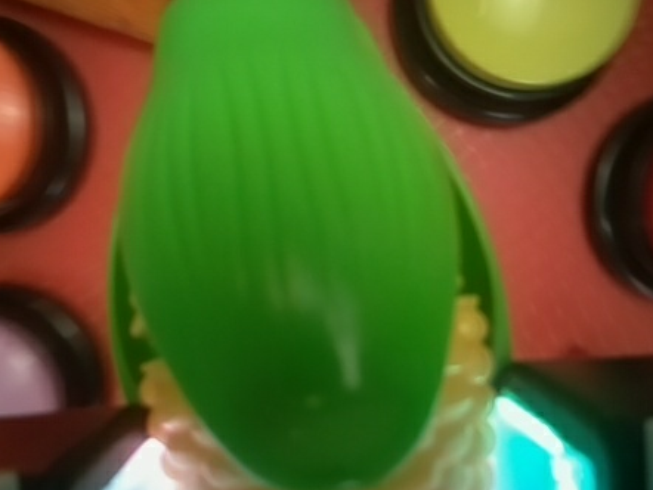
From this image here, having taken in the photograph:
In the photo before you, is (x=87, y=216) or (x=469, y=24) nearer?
(x=469, y=24)

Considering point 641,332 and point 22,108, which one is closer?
point 22,108

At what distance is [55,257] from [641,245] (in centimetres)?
23.7

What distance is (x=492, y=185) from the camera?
20.4 centimetres

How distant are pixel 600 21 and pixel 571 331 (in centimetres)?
12.6

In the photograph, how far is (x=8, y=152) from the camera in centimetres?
16.9

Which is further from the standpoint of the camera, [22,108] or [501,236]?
[501,236]

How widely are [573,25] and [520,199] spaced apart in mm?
71

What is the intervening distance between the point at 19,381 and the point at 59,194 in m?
0.07

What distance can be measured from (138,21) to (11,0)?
0.06 m

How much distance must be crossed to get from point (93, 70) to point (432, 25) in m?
0.13

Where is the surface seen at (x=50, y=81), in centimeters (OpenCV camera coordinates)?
(-10.3, -6.1, 17.9)

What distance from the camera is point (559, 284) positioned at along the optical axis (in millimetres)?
209

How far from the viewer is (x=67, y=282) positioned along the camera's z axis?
0.20 meters

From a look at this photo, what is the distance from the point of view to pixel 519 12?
15.9 cm

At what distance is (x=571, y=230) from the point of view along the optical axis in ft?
0.68

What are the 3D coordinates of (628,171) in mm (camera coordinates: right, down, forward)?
(113, -28, 178)

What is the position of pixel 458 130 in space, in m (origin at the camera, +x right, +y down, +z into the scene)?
(0.054, -0.047, 0.201)

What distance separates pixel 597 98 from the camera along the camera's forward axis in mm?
199

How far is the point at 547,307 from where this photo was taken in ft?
0.69

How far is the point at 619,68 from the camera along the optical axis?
0.650 ft
